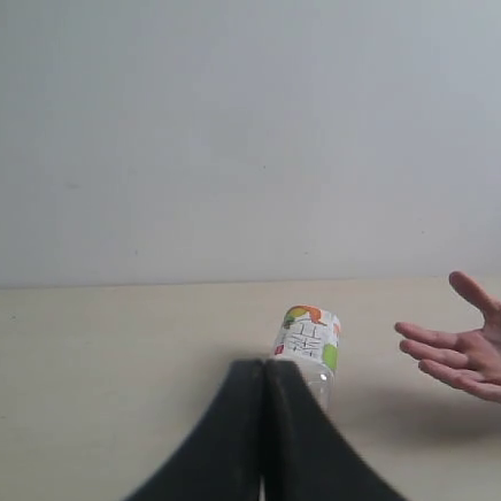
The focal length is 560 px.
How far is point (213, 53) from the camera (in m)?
0.623
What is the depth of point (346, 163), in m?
0.763
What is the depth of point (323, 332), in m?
0.541
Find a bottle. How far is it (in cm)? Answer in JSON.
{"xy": [309, 340], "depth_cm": 51.9}
